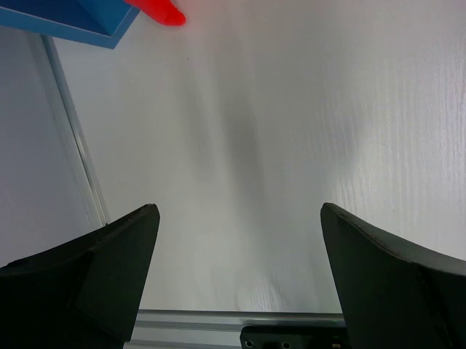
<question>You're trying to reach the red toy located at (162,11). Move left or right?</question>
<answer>left</answer>
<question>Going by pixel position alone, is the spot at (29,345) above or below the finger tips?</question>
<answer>below</answer>
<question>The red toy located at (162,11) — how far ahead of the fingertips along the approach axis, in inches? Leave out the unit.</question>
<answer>6.2</answer>
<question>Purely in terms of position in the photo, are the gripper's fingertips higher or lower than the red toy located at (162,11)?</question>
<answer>lower</answer>
